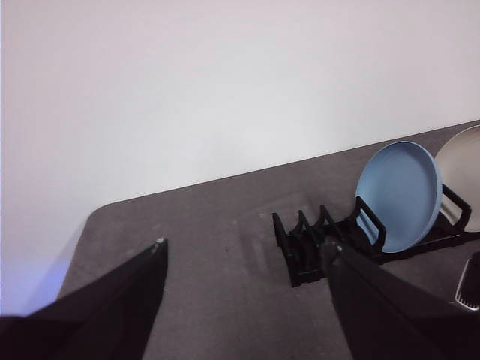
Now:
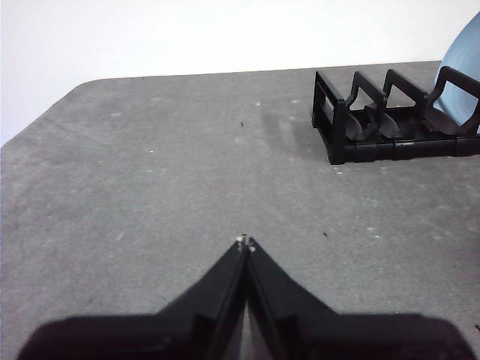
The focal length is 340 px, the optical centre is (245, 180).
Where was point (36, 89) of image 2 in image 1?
[53, 221]
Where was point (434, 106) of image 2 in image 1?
[357, 221]
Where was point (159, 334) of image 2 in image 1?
on the gripper
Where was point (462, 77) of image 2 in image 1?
[369, 210]
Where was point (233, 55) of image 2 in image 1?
[208, 168]
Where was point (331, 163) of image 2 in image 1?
[292, 285]
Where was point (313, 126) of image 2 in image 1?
[278, 244]
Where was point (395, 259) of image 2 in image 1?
out of view
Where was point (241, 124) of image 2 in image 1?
[226, 249]
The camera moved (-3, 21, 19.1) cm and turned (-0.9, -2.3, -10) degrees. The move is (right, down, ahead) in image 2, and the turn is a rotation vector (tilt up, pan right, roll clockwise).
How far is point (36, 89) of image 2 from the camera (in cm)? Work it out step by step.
Match in image 1: (53, 221)
Lens distortion: small
Without the rotation = (53, 221) rotated by (0.9, 2.3, 10) degrees = (67, 183)
Parallax in y = 183 - 89 = 94 px
Pixels from centre = 183 - 180 = 3 px
Depth = (focal length * move down - pixels from centre * move ahead) / parallax = (340 * 21 - 3 * 19.1) / 94 = (7140 - 57.3) / 94 = 7082.7 / 94 = 75.3 cm
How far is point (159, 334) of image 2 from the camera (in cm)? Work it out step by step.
Match in image 1: it moves with the camera, so can't triangulate
Depth ≈ 5.3 cm
